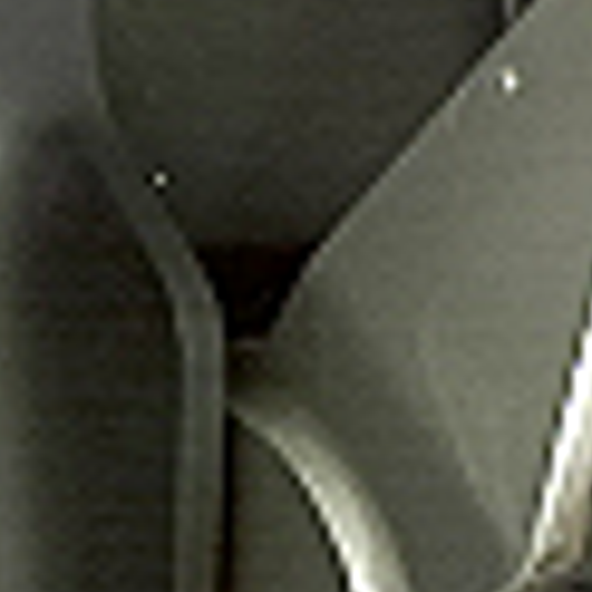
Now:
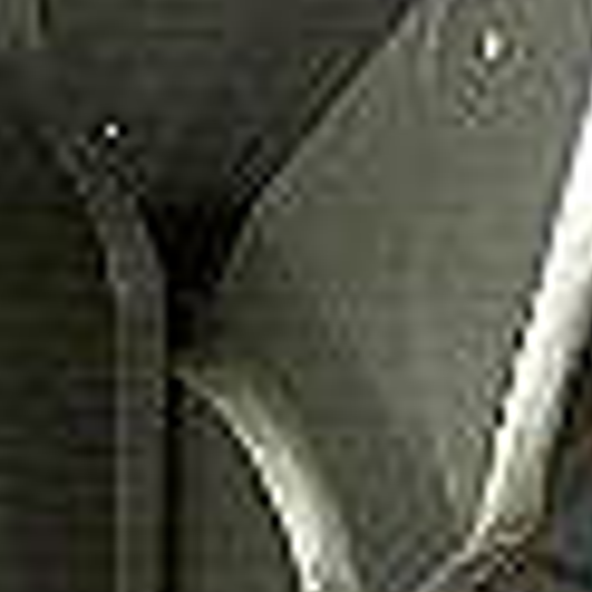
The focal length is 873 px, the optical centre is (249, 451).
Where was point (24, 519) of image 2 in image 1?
[87, 545]
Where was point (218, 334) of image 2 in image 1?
[275, 377]
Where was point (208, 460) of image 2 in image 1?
[264, 492]
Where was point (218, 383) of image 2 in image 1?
[275, 421]
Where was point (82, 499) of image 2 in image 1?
[144, 528]
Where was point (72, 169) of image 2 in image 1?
[138, 221]
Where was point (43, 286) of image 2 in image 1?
[110, 329]
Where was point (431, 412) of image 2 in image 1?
[482, 453]
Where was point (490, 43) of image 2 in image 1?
[536, 117]
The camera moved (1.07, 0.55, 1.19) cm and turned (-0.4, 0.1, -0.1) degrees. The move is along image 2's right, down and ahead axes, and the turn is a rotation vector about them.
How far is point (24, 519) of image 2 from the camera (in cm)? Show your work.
Match in image 1: (87, 545)
Lens distortion: small
Corrected for the turn = (87, 545) rotated by (0.4, -0.1, 0.1) degrees = (85, 539)
Parallax in x = 85 - 24 = 61 px
Pixels from centre = 85 - 249 = -164 px
Depth = (focal length * move right - pixels from centre * move ahead) / parallax = (873 * 1.07 - (-164) * 1.19) / 61 = (934.11 - (-195.16)) / 61 = 1129.27 / 61 = 18.5 cm
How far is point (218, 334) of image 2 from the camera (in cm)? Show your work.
Match in image 1: (275, 377)
Lens distortion: small
Corrected for the turn = (275, 377) rotated by (0.4, -0.1, 0.1) degrees = (274, 371)
Parallax in x = 274 - 218 = 56 px
Pixels from centre = 274 - 249 = 25 px
Depth = (focal length * move right - pixels from centre * move ahead) / parallax = (873 * 1.07 - 25 * 1.19) / 56 = (934.11 - 29.75) / 56 = 904.36 / 56 = 16.1 cm
